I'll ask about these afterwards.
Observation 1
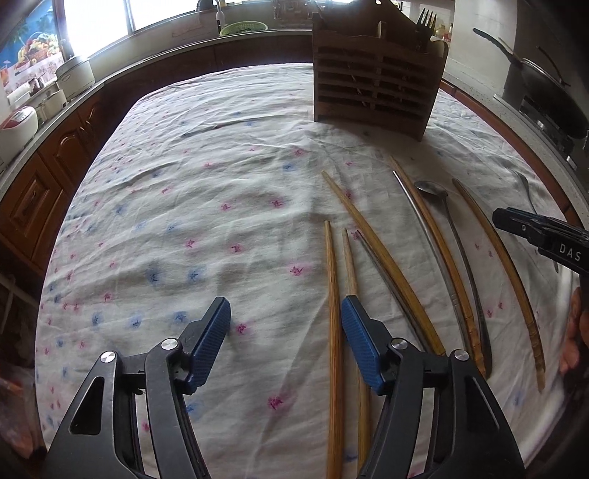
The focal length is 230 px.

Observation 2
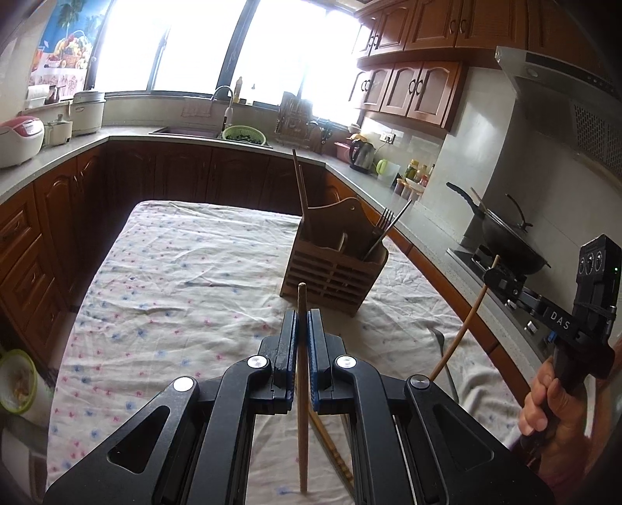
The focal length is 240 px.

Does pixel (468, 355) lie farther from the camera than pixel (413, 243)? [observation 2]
No
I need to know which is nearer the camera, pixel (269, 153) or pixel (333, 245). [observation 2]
Pixel (333, 245)
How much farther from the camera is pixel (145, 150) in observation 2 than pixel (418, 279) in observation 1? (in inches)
38 in
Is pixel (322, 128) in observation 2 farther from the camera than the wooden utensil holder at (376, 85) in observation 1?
Yes
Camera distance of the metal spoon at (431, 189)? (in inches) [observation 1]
Approx. 7 in
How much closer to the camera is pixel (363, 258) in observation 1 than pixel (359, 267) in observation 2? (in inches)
9 in
